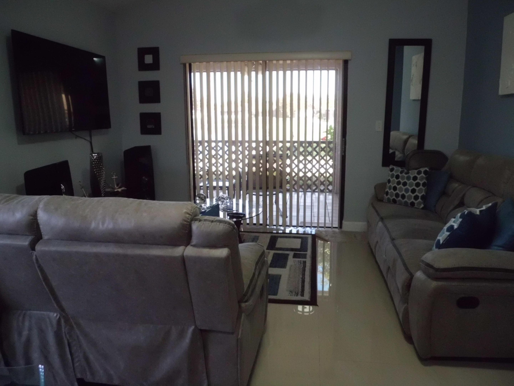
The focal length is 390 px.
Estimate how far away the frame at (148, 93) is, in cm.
446.3
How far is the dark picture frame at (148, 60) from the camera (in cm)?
438.9
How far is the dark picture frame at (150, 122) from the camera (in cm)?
453.5
